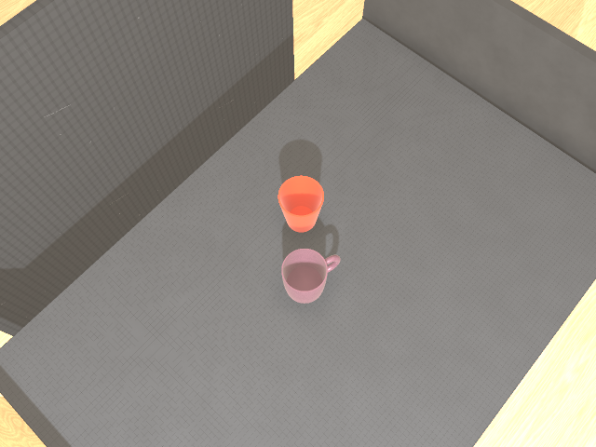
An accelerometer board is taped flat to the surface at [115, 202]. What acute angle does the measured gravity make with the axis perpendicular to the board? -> 90°.
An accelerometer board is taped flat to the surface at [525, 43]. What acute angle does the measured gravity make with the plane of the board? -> 0°.
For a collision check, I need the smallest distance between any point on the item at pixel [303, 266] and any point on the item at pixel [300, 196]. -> 0.049 meters.
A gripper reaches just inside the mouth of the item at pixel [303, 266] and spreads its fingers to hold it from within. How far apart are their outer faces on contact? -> 0.068 meters.
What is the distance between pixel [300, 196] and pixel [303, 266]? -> 0.121 meters.
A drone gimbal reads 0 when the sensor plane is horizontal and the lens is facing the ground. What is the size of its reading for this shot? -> 23°.
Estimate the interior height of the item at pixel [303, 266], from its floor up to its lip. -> 0.073 meters.
